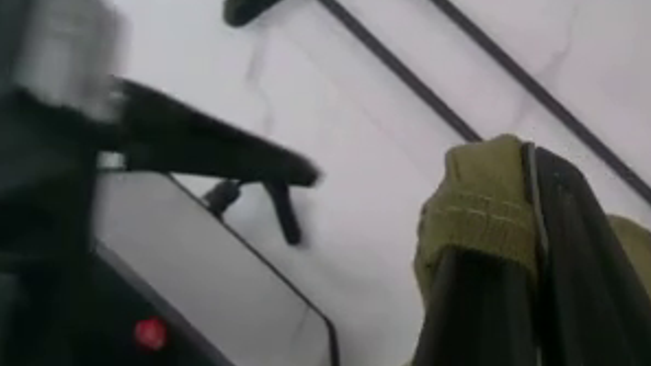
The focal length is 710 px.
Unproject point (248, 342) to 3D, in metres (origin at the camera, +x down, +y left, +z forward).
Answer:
(0.152, 0.071, 0.701)

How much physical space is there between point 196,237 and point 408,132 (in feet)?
1.467

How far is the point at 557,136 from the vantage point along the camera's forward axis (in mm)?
1081

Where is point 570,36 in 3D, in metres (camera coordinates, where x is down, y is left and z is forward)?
(-0.251, -0.415, 1.163)

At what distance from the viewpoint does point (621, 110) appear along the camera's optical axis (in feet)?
3.659

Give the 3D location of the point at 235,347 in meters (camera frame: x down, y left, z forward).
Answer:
(0.156, 0.082, 0.698)

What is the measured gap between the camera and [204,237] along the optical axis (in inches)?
29.04

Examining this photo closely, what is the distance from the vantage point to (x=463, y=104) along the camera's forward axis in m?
1.107

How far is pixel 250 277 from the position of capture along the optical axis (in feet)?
2.375

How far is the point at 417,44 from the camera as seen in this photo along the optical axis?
114.3 centimetres

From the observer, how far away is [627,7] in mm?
1190

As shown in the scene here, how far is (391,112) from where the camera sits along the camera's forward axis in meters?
1.093

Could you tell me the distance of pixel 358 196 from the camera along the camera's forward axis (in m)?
1.040

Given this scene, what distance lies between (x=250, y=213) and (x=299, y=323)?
1.063 feet
